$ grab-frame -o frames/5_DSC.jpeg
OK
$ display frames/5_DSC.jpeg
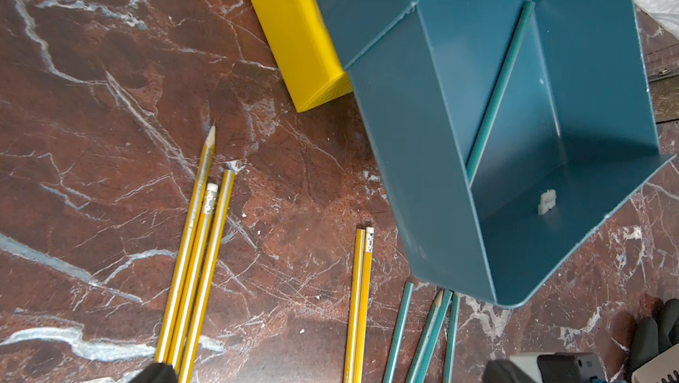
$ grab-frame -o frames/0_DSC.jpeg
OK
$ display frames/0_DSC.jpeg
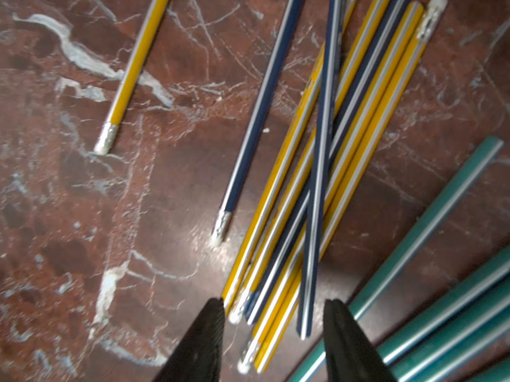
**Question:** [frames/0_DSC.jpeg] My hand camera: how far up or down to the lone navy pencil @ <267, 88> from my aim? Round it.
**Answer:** 6cm up

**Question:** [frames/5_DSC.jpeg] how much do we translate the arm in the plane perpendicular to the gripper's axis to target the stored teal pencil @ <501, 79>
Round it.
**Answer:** 12cm to the right / 6cm up

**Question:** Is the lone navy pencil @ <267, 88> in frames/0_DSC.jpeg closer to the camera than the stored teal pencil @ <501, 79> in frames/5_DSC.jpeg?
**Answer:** yep

